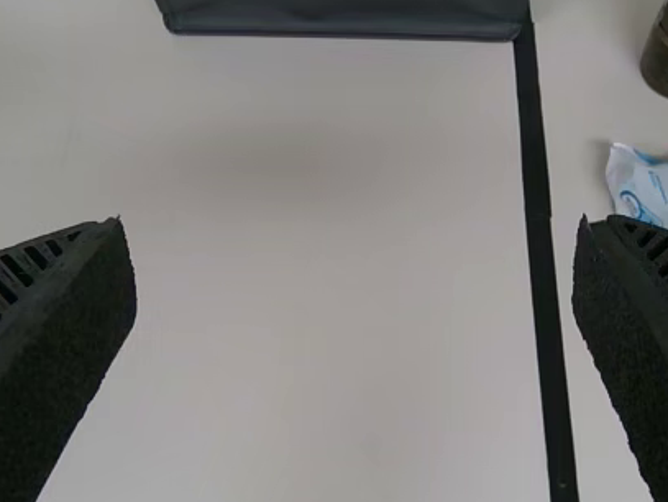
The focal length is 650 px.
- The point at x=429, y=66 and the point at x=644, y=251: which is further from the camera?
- the point at x=429, y=66
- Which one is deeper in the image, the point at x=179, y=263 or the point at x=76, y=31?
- the point at x=76, y=31
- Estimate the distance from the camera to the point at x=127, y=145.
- 50.4 cm
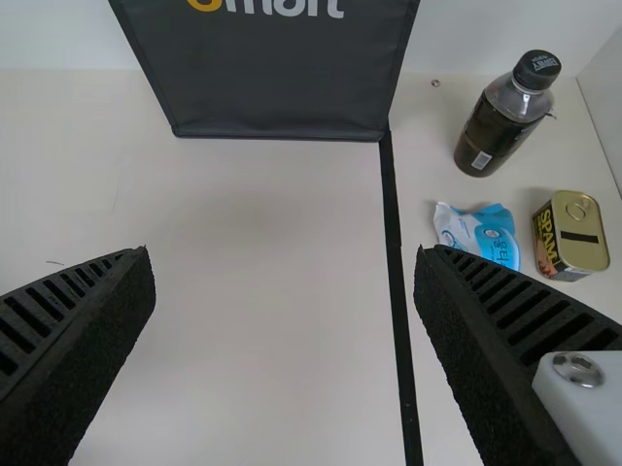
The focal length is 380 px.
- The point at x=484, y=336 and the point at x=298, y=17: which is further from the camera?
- the point at x=298, y=17
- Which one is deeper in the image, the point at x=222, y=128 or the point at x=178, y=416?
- the point at x=222, y=128
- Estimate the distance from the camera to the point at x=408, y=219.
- 48.6 cm
